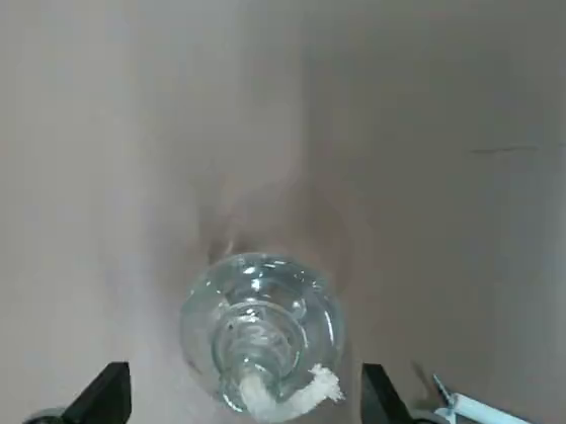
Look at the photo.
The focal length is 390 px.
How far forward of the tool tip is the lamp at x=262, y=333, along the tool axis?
3.0 cm
